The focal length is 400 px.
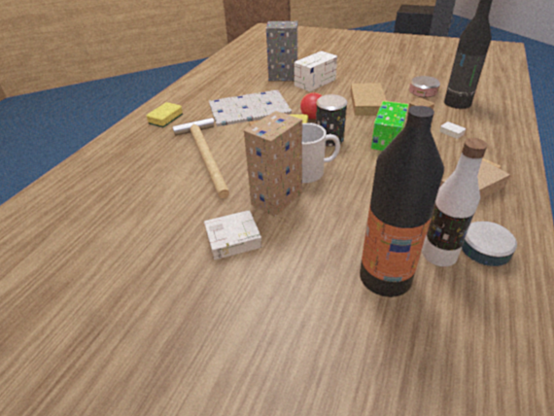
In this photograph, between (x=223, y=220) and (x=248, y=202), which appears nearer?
(x=223, y=220)

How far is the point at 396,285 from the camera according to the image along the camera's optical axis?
635 millimetres

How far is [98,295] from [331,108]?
0.636 metres

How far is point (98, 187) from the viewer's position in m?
0.911

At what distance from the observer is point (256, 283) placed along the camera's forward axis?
0.685 meters

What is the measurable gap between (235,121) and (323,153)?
13.67 inches

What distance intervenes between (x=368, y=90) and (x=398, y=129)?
0.289m

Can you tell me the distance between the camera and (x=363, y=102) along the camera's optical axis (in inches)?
43.96

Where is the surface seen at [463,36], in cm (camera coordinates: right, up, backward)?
(48.2, 44.4, -103.1)

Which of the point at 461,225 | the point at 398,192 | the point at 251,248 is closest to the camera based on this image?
the point at 398,192

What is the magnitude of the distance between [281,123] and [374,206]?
10.43 inches

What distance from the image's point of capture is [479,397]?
20.97 inches

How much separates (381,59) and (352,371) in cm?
119.2

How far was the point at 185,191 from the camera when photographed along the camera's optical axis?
0.885m

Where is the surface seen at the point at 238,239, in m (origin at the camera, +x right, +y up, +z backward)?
(-0.071, -0.058, -0.727)

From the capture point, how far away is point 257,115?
1.126 metres

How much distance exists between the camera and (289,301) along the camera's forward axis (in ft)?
2.147

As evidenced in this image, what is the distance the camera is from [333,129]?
0.969 metres

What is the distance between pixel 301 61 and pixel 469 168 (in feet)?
2.620

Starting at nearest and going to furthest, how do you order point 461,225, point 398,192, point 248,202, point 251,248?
point 398,192
point 461,225
point 251,248
point 248,202

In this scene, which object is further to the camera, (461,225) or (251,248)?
(251,248)

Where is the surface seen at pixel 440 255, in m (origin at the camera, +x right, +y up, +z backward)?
(0.279, -0.080, -0.685)
